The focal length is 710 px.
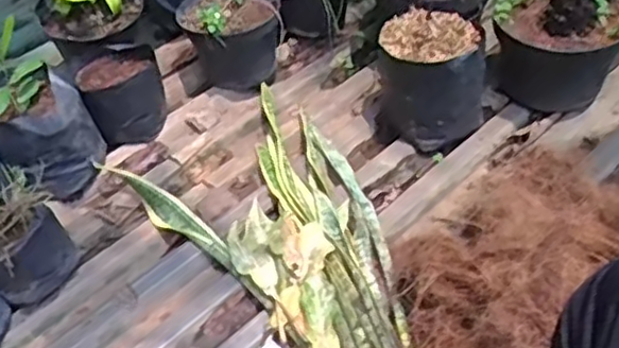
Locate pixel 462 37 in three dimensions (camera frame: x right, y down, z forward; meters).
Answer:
(0.223, -0.197, 1.051)

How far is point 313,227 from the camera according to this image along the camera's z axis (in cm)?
95.1

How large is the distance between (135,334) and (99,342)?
0.149 feet

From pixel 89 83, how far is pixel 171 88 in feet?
0.646

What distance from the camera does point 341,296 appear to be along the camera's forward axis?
88.1cm

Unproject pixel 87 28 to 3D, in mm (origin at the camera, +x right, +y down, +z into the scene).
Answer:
(-354, -232, 1165)

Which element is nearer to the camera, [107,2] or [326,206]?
[326,206]

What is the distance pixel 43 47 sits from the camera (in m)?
1.313

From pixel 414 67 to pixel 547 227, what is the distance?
1.233 feet

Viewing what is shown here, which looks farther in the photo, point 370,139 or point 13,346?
point 370,139

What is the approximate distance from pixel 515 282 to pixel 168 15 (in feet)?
2.709

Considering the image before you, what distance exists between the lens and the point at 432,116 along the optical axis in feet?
3.451

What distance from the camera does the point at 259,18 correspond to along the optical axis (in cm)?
117.3

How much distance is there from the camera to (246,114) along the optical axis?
115.6 centimetres

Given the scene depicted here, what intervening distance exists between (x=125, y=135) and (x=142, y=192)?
0.121 metres

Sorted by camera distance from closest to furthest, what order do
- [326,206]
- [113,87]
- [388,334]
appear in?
[388,334], [326,206], [113,87]

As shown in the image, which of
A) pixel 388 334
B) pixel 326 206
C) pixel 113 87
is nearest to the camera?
pixel 388 334

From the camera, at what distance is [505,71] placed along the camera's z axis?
1103 millimetres

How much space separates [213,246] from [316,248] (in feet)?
0.494

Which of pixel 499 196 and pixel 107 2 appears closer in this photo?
pixel 499 196

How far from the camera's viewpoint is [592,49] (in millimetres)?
1038

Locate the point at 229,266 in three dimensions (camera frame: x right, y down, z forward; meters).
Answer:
(-0.105, 0.123, 0.937)

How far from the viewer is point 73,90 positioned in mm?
1062
